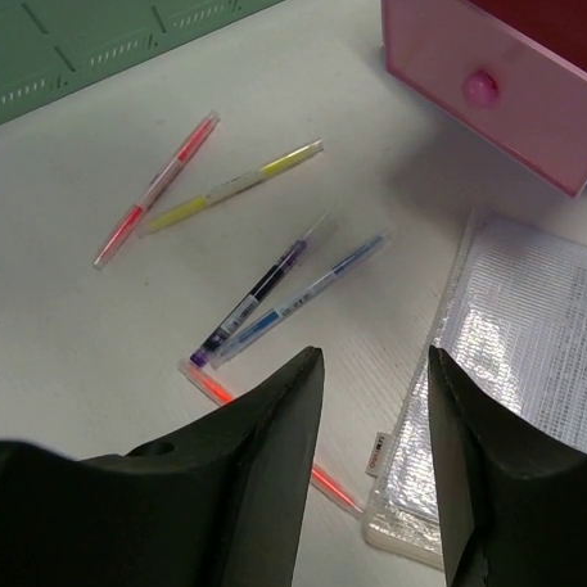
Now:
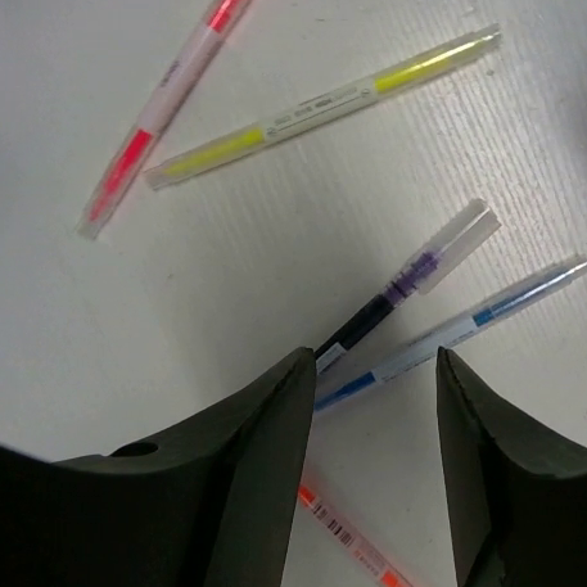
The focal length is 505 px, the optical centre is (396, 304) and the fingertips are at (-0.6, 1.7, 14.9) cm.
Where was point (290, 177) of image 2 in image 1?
[219, 221]
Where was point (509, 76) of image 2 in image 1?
[331, 159]
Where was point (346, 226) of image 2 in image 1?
[251, 239]
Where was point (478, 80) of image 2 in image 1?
[316, 164]
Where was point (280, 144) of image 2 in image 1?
[213, 205]
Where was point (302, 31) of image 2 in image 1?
[224, 157]
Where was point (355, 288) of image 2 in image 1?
[260, 266]
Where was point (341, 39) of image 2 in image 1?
[243, 155]
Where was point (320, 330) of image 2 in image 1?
[239, 291]
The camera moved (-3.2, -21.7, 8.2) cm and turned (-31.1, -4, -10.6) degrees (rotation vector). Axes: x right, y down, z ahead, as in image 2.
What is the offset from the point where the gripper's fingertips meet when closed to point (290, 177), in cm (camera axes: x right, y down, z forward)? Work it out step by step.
Match in image 1: (219, 221)
Lens distortion: small
Without the rotation = (219, 221) rotated by (31.1, 4, 10.6) degrees = (264, -160)
Shift in y = -160 − 177 = -337 px
Pixels from centre = -160 − 304 = -464 px
Depth = (focal length × move down − pixels from centre × move ahead) / shift = (505 × (-21.7) − (-464) × 8.2) / (-337) = (-10958.5 − (-3804.8)) / (-337) = -7153.7 / (-337) = 21.2 cm
Right of the camera = (x − centre x) × depth / focal length = (290 − 396) × 21.2 / 505 = -4.4 cm
Down from the camera = (y − centre y) × depth / focal length = (177 − 304) × 21.2 / 505 = -5.3 cm
Offset = (right, down, depth) − fingertips = (-4.4, -5.3, 21.2) − (-0.6, 1.7, 14.9) = (-3.8, -7.0, 6.3) cm
Between the fingers? no
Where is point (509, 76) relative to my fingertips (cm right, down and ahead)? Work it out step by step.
Match in image 1: (331, 159)
Lens distortion: small
Without the rotation = (331, 159) rotated by (31.1, 4, 10.6) degrees = (420, -248)
Shift in y = -248 − 76 = -324 px
Pixels from centre = -248 − 304 = -552 px
Depth = (focal length × move down − pixels from centre × move ahead) / shift = (505 × (-21.7) − (-552) × 8.2) / (-324) = (-10958.5 − (-4526.4)) / (-324) = -6432.1 / (-324) = 19.9 cm
Right of the camera = (x − centre x) × depth / focal length = (509 − 396) × 19.9 / 505 = 4.5 cm
Down from the camera = (y − centre y) × depth / focal length = (76 − 304) × 19.9 / 505 = -9.0 cm
Offset = (right, down, depth) − fingertips = (4.5, -9.0, 19.9) − (-0.6, 1.7, 14.9) = (5.1, -10.7, 5.0) cm
Between the fingers? no
